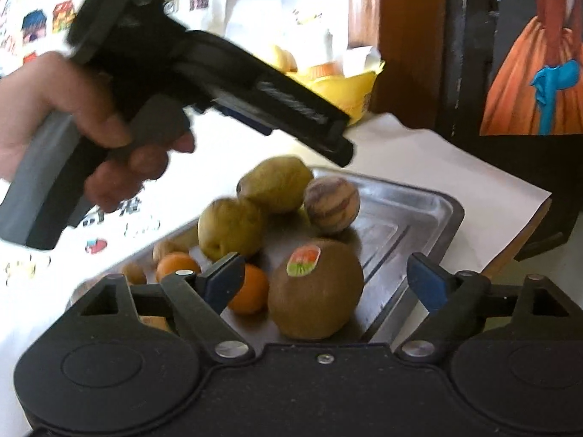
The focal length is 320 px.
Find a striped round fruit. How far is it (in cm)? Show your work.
Pixel: (331, 205)
Edge pixels: (303, 205), (359, 205)
Size in pixels = 359 − 303 = 56 px
True size ≈ 4.5 cm
Depth = focal length × true size ÷ size in pixels = 320 × 4.5 ÷ 56 = 25.7 cm
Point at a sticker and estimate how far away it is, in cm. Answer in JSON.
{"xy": [304, 260], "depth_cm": 16.5}
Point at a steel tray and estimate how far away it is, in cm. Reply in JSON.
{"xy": [407, 223], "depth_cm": 26.8}
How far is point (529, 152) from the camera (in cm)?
81.9
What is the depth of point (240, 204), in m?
0.228
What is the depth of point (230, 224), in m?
0.213
